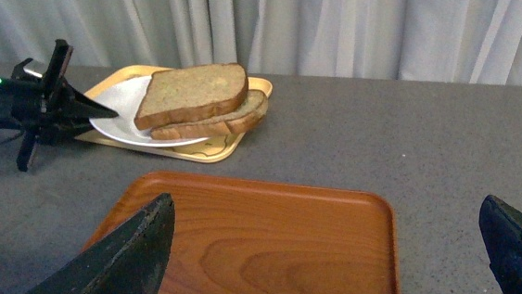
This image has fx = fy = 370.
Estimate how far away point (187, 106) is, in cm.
46.3
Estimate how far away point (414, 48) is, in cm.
62.3
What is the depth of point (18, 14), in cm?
72.1
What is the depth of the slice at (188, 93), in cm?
50.7
